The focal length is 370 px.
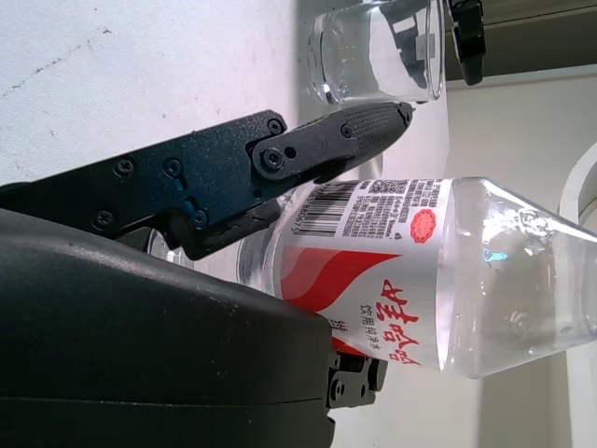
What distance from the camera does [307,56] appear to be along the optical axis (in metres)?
0.254

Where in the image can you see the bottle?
(421,272)

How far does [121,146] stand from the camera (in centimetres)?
13.9

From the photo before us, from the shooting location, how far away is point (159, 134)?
0.153 m
